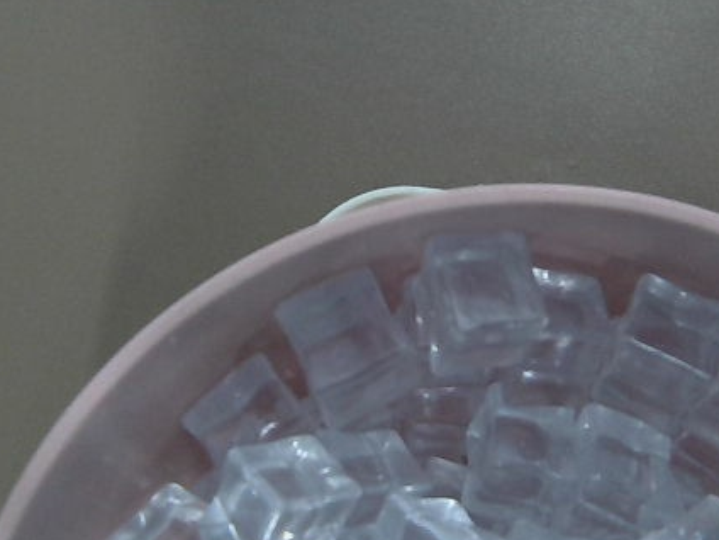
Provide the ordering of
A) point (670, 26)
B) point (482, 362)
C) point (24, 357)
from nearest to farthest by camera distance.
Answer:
point (482, 362) < point (670, 26) < point (24, 357)

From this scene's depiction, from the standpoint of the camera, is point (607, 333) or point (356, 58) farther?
point (356, 58)

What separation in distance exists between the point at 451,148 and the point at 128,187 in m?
0.139

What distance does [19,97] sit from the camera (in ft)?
1.172

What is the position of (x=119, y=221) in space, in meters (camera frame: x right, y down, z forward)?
(-0.102, -0.021, 0.342)

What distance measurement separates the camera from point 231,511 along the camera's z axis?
17.2cm

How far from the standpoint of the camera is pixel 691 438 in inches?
7.27

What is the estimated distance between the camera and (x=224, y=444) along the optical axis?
19.6 centimetres

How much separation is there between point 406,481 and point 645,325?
72 mm

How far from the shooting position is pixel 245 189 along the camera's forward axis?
1.093 ft

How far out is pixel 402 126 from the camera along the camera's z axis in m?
0.322

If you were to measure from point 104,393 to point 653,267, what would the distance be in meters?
0.150

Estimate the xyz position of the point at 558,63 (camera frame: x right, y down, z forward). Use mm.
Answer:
(81, -83, 311)

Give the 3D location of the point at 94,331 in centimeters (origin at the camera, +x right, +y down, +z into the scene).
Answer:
(-11.1, 2.6, 33.9)

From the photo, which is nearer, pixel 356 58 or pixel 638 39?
pixel 638 39

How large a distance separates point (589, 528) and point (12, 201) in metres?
0.284

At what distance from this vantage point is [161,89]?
0.345 metres

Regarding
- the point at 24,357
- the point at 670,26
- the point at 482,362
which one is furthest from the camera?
the point at 24,357

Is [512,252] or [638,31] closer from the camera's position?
[512,252]

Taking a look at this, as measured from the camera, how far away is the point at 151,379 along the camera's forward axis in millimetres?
207

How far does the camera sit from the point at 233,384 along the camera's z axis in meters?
0.199

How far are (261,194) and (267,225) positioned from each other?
1.3 centimetres

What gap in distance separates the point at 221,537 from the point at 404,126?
7.72 inches
